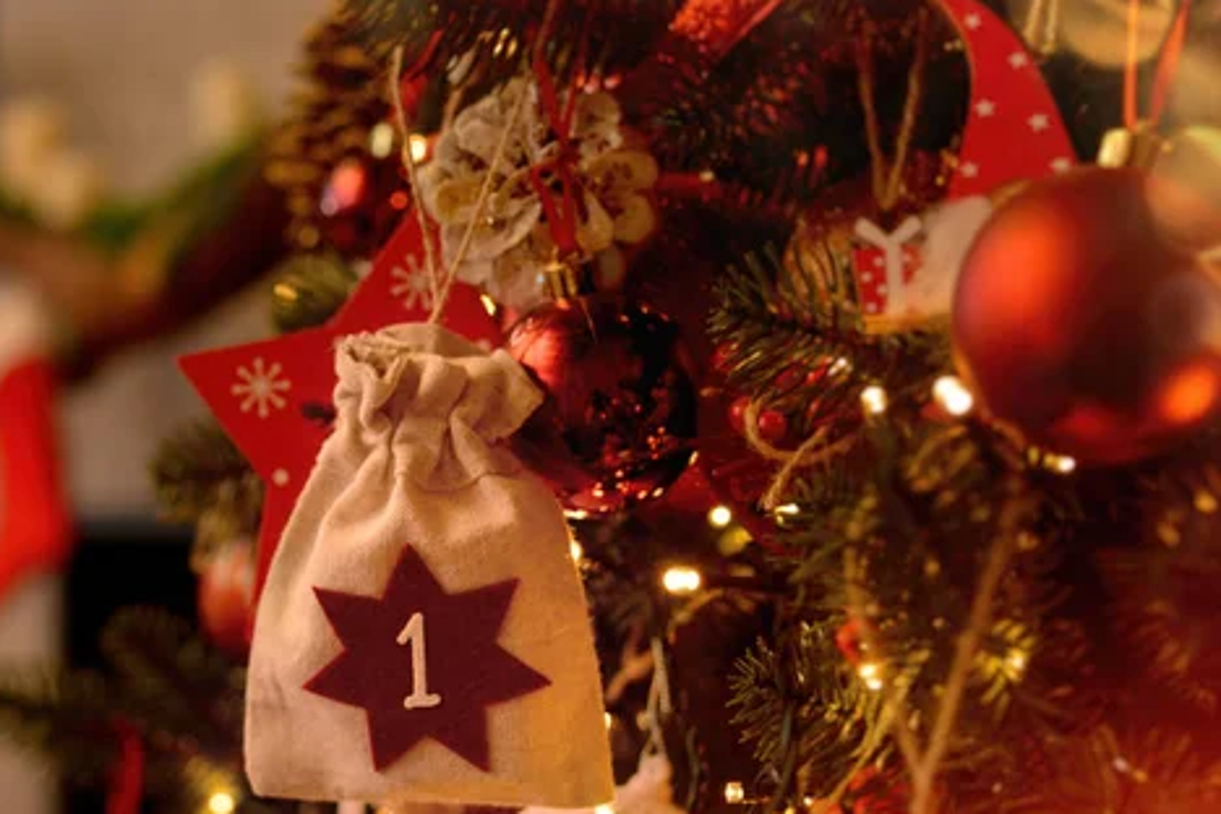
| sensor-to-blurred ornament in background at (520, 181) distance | 680 mm |
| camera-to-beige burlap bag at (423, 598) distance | 623 mm |
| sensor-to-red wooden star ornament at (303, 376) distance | 693 mm |
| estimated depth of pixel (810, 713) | 631 mm |
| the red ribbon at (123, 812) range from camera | 843 mm |
